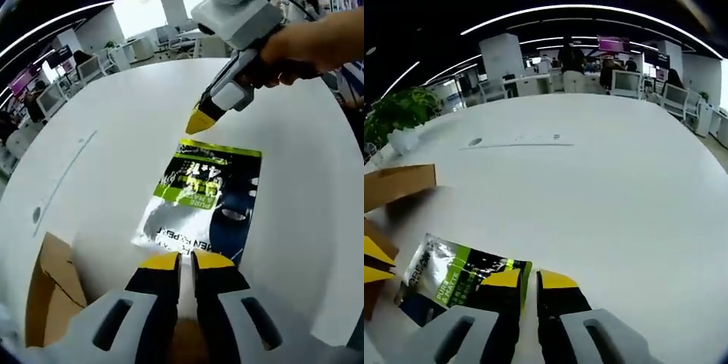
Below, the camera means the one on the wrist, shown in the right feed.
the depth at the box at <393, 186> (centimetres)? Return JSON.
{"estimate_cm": 15.0}
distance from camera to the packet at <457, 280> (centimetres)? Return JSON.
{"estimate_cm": 12.6}
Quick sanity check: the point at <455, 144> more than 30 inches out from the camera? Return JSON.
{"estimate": false}
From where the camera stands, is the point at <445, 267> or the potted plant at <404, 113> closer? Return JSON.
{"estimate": "point at <445, 267>"}
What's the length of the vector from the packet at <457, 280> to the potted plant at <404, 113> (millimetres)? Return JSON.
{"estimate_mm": 652}
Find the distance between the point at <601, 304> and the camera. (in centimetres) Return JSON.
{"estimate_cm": 10.4}
